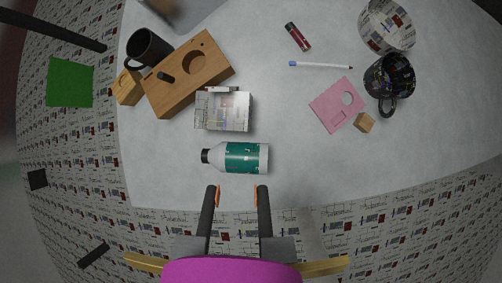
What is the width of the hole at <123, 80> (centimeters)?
3.1

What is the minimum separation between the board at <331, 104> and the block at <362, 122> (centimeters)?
0.5

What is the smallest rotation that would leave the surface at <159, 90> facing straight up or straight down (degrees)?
0

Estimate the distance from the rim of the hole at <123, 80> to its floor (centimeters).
0.6

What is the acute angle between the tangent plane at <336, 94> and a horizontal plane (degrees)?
0

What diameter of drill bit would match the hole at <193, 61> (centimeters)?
5.1

